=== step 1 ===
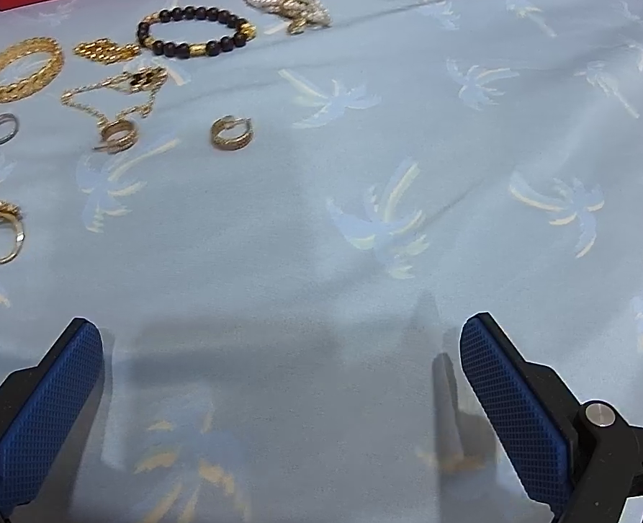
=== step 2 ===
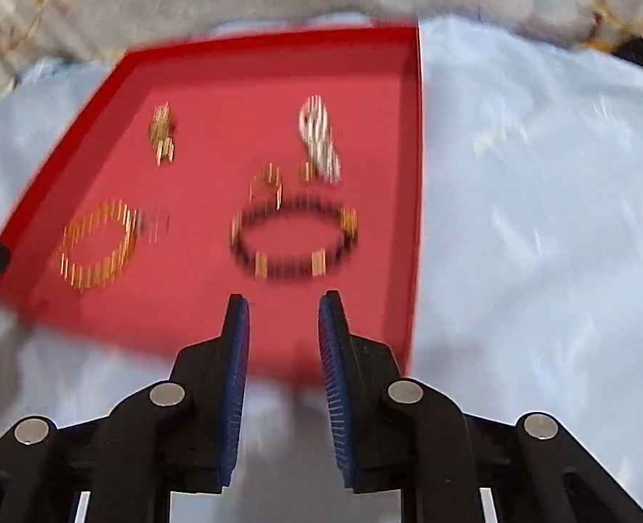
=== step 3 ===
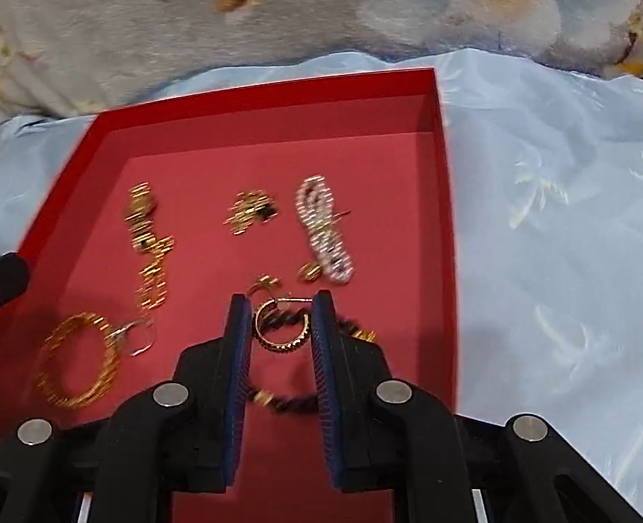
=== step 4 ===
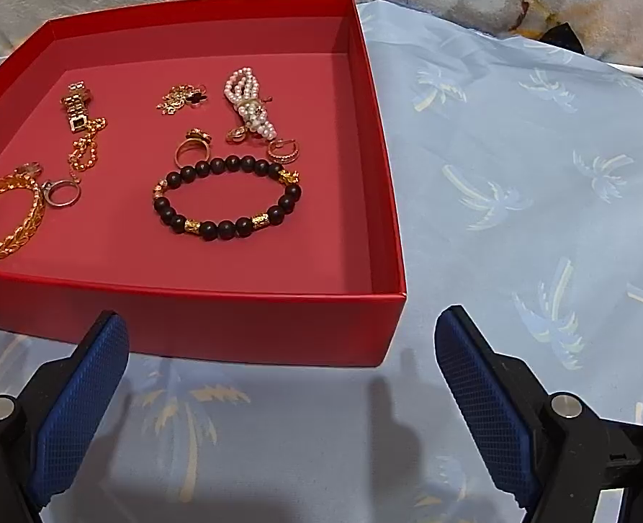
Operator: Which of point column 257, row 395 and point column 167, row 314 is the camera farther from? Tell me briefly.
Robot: I'd go with point column 257, row 395.
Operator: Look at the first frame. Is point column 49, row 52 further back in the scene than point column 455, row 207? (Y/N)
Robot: Y
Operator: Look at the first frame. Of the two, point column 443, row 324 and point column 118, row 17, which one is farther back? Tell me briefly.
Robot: Point column 118, row 17 is deeper.
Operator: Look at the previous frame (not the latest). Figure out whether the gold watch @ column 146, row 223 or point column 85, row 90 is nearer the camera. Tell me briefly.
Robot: The gold watch @ column 146, row 223, I think.
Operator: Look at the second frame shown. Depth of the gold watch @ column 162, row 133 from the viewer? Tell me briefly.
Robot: I'd say 12.3 inches.
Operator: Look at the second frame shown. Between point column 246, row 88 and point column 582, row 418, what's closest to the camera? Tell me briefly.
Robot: Looks like point column 582, row 418.
